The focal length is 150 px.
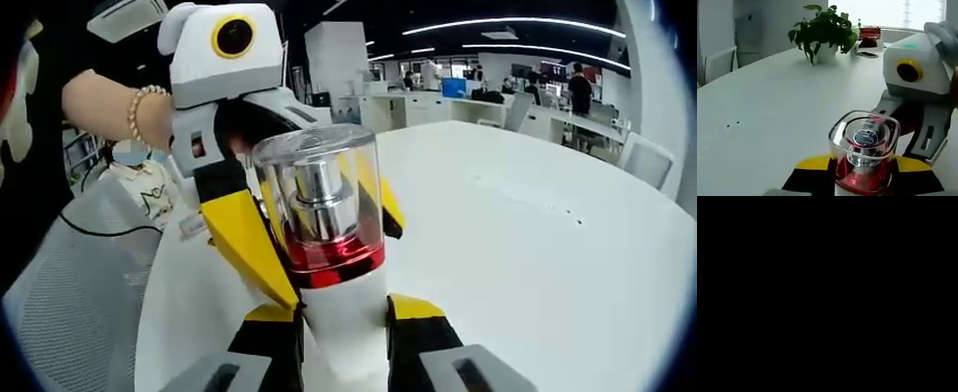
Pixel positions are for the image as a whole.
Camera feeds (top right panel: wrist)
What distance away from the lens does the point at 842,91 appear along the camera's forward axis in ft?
1.684

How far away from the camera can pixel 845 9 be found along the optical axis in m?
2.069

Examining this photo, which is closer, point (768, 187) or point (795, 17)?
point (768, 187)

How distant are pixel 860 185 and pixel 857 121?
42mm

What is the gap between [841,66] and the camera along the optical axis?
30.97 inches

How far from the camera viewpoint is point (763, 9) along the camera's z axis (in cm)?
251.4

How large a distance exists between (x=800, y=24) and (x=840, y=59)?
32.1 centimetres

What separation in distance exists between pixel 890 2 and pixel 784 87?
204.7cm

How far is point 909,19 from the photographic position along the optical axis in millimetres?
1769

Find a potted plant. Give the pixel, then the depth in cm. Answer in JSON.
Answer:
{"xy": [822, 31], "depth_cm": 72.4}

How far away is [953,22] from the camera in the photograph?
4.633ft

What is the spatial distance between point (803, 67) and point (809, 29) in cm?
20.6

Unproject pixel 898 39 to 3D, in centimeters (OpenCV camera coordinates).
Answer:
(99.4, -84.2, 192.5)

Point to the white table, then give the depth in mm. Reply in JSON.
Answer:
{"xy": [748, 124], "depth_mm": 382}

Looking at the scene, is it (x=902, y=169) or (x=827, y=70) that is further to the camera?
(x=827, y=70)

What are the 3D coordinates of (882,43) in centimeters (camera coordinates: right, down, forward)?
(47.1, -48.2, 122.9)

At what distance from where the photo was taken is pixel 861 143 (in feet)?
0.267

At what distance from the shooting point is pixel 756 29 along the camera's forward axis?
9.076ft

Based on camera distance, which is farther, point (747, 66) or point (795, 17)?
point (795, 17)
